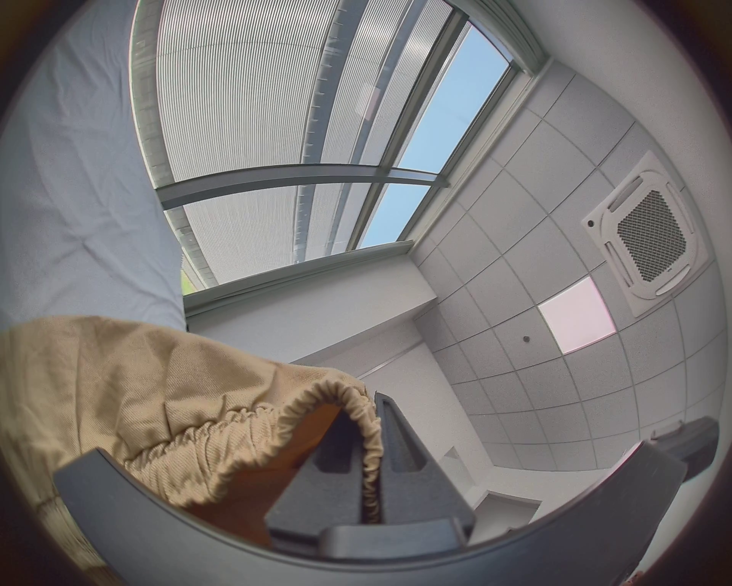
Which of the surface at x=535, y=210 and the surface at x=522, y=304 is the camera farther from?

the surface at x=522, y=304

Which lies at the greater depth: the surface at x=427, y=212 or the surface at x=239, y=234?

Probably the surface at x=427, y=212.

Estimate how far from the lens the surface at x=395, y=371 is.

The camera is 2.75 m from the surface at x=395, y=371.

